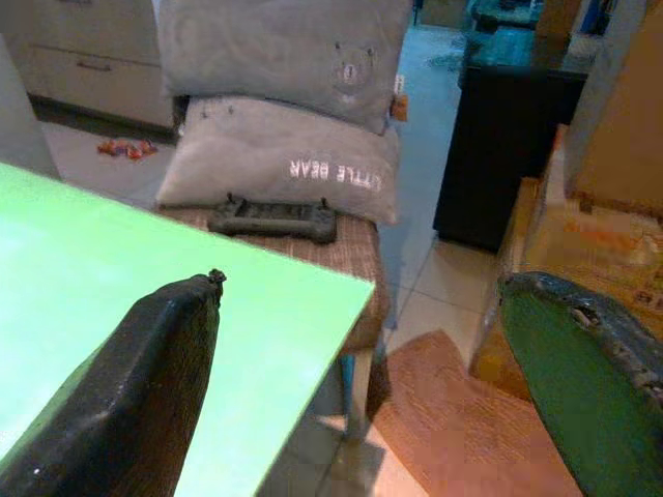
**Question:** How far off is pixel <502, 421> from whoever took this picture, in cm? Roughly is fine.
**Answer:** Close to 83 cm.

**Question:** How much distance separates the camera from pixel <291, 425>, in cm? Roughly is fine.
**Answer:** Maybe 26 cm.

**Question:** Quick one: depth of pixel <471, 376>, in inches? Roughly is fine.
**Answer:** Pixel <471, 376> sits about 36 in away.

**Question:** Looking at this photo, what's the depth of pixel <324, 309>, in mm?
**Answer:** Roughly 353 mm.

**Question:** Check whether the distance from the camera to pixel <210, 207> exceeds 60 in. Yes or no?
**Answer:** no

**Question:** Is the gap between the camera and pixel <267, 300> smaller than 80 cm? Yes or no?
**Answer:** yes

